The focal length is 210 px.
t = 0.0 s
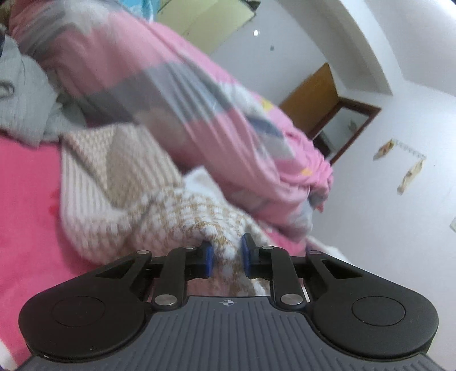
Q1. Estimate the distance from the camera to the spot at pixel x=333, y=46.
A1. approx. 68.2 inches

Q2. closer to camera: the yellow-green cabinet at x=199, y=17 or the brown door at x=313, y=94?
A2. the yellow-green cabinet

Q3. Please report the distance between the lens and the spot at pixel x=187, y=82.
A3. approx. 13.7 inches

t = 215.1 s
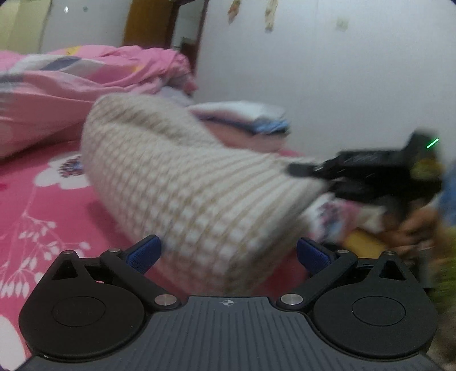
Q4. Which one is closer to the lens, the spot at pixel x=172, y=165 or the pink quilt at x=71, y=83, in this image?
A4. the spot at pixel x=172, y=165

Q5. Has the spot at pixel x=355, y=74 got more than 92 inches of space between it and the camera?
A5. nope

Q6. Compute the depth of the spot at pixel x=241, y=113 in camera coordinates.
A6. approx. 20.1 inches

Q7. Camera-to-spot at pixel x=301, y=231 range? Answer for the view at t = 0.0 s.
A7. approx. 33.1 inches

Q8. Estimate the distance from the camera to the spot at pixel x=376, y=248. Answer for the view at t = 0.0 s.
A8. approx. 45.0 inches

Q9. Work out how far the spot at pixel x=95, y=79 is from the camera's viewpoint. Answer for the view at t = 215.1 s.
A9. approx. 17.1 inches

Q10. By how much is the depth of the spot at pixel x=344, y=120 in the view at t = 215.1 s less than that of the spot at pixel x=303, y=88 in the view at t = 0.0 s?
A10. 26.8 inches

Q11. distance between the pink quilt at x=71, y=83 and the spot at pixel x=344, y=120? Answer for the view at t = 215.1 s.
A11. approx. 51.4 inches

